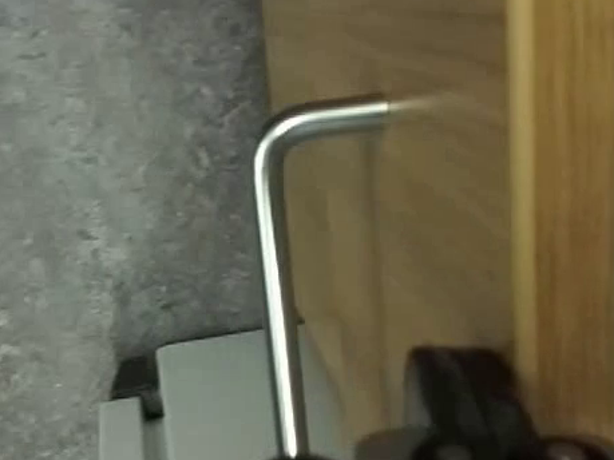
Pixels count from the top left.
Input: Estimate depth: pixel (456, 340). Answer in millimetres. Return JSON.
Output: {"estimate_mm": 187}
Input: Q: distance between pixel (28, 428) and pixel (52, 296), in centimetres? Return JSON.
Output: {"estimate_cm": 15.4}
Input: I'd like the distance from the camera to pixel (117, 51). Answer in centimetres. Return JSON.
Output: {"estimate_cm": 96.4}
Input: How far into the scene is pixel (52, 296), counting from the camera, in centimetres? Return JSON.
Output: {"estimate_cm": 101.2}
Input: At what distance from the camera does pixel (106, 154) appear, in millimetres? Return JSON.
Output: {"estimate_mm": 986}
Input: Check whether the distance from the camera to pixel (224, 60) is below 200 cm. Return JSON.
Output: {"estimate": true}
